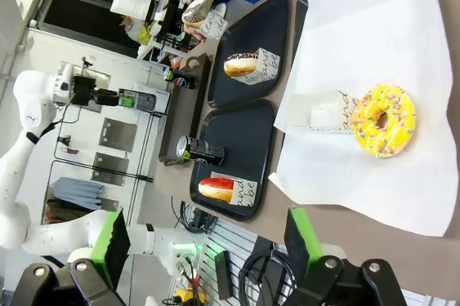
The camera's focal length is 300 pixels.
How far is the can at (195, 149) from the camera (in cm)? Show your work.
Physical size ≈ 12.0 cm
Edges: (177, 145), (224, 156)
Apparent size = √((224 − 177)² + (156 − 145)²) = 48 px
Distance from the camera = focal length × physical size ÷ apparent size = 300 × 12.0 ÷ 48 = 75.0 cm
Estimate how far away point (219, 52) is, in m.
0.911
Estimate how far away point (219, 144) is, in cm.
77.8
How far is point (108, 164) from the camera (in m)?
4.175
